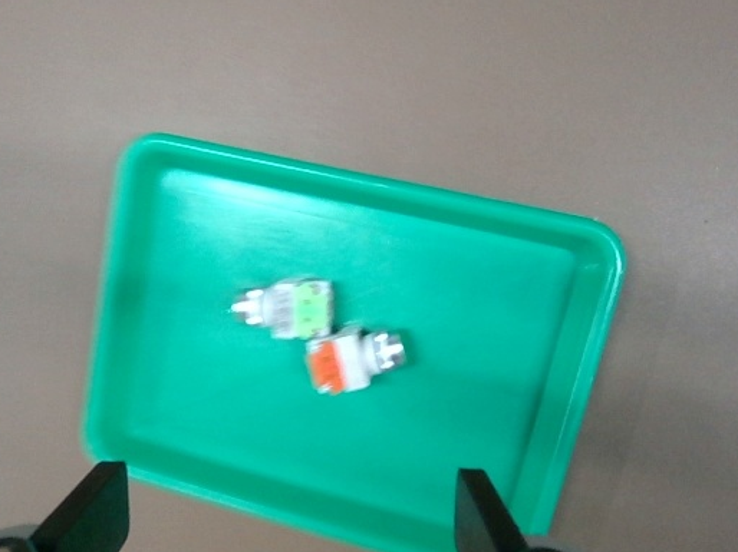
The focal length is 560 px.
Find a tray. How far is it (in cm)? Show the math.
Position in the image: (465, 247)
Edge pixels: (98, 311), (585, 409)
Apparent size = sqrt((585 - 98)**2 + (409 - 311)**2) = 497 px
Actual size ~ 33.9 cm
Distance from the camera = focal length * actual size / apparent size = 560 * 33.9 / 497 = 38.2 cm
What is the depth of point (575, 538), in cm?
39.0
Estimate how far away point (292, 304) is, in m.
0.366
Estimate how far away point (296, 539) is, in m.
0.424
